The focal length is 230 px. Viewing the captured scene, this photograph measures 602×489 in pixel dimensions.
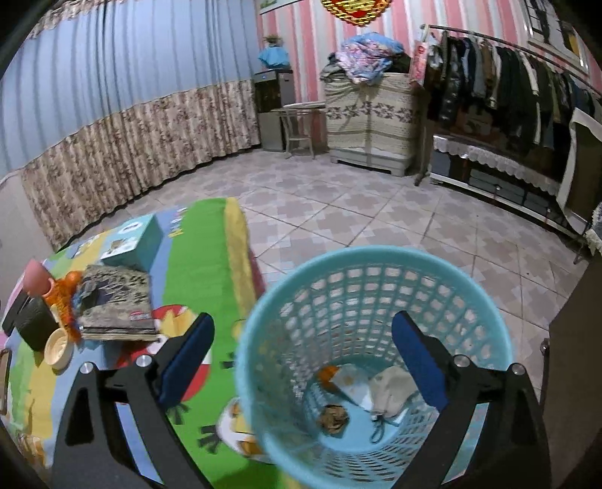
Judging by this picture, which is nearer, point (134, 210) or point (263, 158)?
point (134, 210)

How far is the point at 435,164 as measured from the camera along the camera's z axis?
5.171 ft

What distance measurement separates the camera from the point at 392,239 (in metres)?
1.108

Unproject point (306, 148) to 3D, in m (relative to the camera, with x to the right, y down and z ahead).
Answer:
(0.056, -1.116, 2.457)

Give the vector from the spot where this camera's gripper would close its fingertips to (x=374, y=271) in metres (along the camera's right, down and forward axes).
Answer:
(0.086, -0.006, 0.140)

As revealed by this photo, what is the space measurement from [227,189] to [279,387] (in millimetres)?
1805

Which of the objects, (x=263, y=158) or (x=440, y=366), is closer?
(x=440, y=366)

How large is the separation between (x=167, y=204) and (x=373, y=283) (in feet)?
6.403

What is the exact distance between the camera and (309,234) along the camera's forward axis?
3.921 feet

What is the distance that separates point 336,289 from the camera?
0.276 meters

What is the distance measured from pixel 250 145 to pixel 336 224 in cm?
213.9

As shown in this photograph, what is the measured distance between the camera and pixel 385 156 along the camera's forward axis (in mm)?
1739

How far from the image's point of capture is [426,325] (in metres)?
0.265

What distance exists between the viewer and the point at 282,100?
7.544 ft

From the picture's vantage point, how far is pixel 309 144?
2.353m

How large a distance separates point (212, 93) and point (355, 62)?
5.525ft

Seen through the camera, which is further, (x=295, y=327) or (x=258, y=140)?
(x=258, y=140)

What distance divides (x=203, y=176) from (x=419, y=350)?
97.92 inches

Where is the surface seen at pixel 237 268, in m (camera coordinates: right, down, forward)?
(-0.091, 0.030, 0.318)

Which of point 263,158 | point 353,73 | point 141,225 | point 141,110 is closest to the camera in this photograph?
point 141,225

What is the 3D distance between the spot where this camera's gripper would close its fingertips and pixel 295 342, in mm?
155

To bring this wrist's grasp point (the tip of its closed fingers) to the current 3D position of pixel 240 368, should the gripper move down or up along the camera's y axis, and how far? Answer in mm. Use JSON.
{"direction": "down", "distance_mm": 57}

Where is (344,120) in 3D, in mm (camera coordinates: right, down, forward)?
(366, -1094, 1776)

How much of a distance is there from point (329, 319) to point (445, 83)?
1.759 metres

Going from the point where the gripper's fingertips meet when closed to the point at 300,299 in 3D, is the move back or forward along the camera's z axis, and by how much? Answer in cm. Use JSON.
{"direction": "forward", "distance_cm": 11.7}

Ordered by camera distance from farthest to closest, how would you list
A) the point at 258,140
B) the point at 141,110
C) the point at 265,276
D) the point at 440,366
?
the point at 258,140, the point at 141,110, the point at 265,276, the point at 440,366

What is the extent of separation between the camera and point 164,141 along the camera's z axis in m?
1.980
